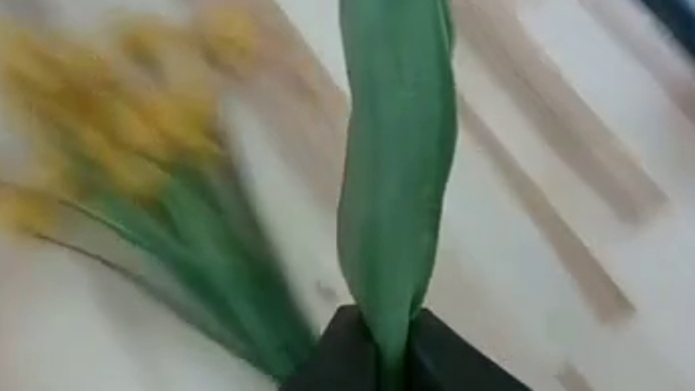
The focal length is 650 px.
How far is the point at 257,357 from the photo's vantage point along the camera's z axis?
0.248 meters

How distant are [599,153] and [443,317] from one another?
100mm

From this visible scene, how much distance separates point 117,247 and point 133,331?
0.036 m

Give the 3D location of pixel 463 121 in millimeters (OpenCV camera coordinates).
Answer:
(50, -32, 287)

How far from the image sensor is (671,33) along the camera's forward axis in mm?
304

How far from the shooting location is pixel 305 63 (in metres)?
0.298

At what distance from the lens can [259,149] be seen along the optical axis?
282mm

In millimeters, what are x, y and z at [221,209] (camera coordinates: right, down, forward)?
(-52, 6, 266)

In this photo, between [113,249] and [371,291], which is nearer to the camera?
[371,291]

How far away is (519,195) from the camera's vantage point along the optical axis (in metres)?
0.275

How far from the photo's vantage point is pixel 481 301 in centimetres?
25.9

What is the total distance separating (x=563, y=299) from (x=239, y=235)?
0.436ft

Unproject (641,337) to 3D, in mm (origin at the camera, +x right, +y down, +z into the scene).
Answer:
(115, 56, 255)

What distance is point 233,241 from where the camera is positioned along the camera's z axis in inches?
10.30

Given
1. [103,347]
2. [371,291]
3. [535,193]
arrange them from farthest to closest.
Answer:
[535,193] → [103,347] → [371,291]

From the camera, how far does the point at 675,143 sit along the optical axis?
285mm

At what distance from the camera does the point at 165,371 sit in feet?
0.811

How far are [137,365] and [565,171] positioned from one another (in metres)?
0.194

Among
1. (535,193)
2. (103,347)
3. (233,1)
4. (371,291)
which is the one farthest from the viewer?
(233,1)

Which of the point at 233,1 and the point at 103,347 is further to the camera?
the point at 233,1

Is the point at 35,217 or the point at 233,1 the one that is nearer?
the point at 35,217

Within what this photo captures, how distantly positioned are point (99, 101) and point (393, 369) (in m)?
0.230

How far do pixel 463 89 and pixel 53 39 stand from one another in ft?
0.624
